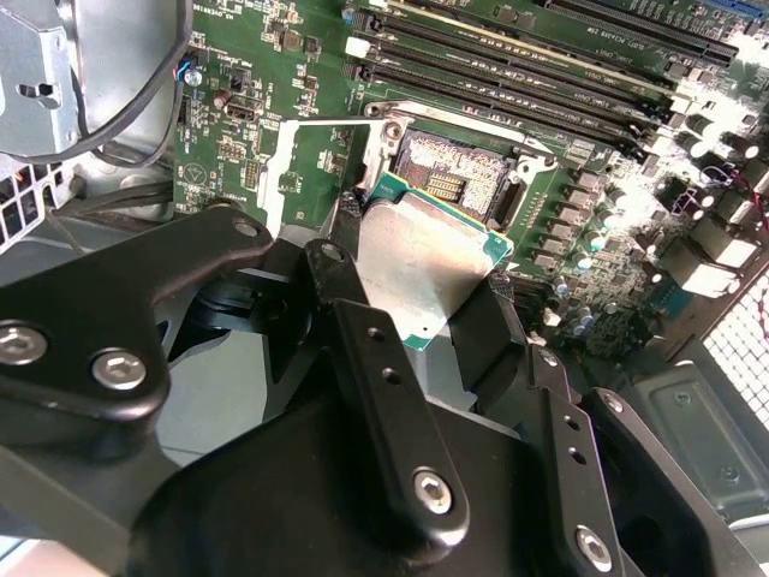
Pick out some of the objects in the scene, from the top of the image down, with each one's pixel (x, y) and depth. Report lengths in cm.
- black ram slot: [615, 21]; 20.5 cm
- black ram slot: [373, 24]; 20.6 cm
- black cable: [178, 95]; 23.0 cm
- black ram slot: [526, 103]; 22.7 cm
- black ram slot: [594, 105]; 22.6 cm
- black ram slot: [516, 117]; 23.1 cm
- black cable: [123, 119]; 18.4 cm
- green motherboard: [617, 146]; 23.9 cm
- black cable: [114, 148]; 26.3 cm
- black cable: [148, 194]; 27.4 cm
- black cable: [51, 218]; 25.9 cm

